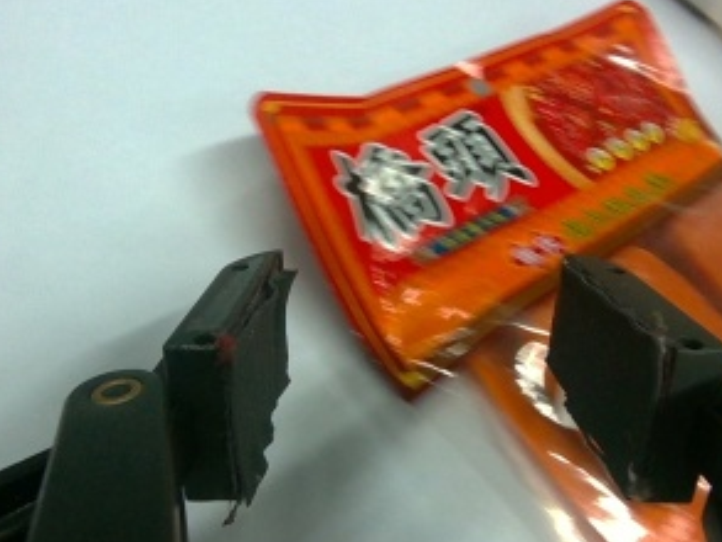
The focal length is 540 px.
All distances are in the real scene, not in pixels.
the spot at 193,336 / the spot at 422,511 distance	7.8 cm
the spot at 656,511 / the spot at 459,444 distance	4.9 cm
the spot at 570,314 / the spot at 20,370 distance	11.5 cm
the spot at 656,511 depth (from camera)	12.5 cm
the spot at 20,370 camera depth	11.8 cm
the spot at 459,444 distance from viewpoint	13.3 cm
